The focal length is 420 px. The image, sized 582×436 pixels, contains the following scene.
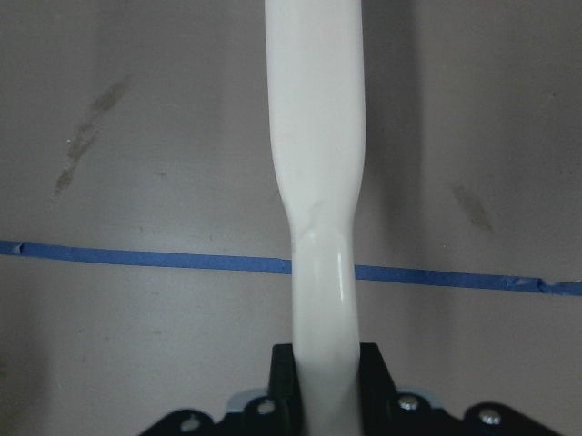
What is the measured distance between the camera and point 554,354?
0.283 meters

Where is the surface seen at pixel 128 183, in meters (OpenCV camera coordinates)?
(-0.113, -0.023, 0.291)

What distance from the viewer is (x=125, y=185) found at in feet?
0.954

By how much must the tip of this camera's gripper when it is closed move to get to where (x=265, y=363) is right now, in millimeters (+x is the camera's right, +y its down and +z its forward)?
(-31, 42, 130)

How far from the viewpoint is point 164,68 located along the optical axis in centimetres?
28.7

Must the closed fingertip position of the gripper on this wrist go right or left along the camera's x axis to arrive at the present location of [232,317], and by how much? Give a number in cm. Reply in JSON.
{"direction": "left", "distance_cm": 5.3}

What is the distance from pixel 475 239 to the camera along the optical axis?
0.283m

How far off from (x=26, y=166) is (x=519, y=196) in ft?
1.105

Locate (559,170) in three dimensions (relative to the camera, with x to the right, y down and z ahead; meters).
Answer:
(0.177, -0.032, 0.279)

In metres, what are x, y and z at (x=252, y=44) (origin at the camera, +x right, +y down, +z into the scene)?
(-0.027, -0.117, 0.284)

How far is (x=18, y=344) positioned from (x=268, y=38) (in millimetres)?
274

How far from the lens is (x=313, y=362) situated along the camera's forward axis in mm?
147

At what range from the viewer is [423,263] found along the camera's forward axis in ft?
0.933

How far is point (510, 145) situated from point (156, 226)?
24.4 cm

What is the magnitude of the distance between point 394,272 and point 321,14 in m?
0.174

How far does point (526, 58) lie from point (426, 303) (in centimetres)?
17.5

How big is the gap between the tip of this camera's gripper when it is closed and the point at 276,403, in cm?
4.9

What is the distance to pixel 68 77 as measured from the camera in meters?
0.290

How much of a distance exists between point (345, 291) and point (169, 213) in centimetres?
17.3

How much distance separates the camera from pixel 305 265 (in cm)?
15.6

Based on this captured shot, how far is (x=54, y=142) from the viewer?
11.50 inches

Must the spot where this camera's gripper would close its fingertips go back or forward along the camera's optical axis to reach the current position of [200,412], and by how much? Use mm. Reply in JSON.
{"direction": "back", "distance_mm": 50}
